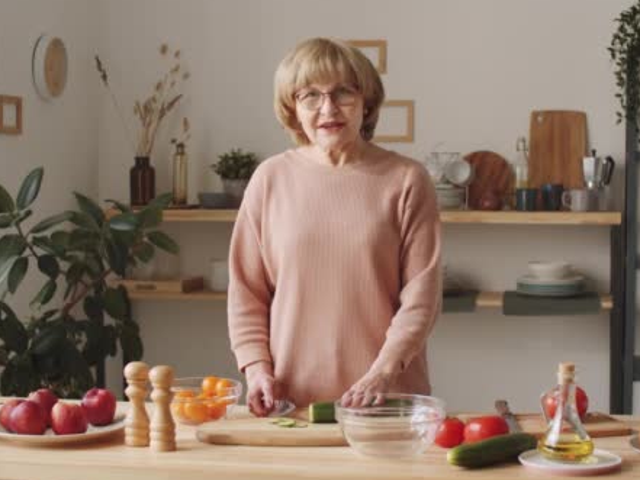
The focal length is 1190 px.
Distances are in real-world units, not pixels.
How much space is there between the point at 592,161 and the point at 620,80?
32 cm

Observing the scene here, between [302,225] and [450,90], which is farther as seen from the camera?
[450,90]

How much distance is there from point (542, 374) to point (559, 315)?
41 cm

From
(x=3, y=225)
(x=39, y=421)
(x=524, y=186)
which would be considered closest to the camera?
(x=39, y=421)

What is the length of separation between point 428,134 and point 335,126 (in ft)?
8.10

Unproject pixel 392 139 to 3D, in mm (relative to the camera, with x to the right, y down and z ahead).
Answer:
(291, -402, 4768)

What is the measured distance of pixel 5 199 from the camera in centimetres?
384

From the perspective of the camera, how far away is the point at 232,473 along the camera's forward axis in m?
1.93

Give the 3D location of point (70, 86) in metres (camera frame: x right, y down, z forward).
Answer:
(-1.00, -0.62, 4.78)

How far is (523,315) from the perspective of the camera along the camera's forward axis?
442cm

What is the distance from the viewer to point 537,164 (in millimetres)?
4668

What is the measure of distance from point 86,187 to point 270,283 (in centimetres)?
263

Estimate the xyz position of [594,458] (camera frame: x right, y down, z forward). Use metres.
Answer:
(0.45, 0.36, 1.95)

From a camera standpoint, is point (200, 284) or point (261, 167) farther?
point (200, 284)

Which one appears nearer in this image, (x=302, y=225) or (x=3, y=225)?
(x=302, y=225)

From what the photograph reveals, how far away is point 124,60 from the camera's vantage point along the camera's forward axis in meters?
4.99

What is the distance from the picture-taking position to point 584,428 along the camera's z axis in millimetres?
2063

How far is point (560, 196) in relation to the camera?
4549mm

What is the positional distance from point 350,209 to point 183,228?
2.69 meters

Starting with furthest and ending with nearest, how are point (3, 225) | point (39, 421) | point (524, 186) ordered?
point (524, 186)
point (3, 225)
point (39, 421)

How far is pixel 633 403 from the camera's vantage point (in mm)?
4643

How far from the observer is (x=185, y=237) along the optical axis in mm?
5012

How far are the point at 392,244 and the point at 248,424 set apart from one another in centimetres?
47
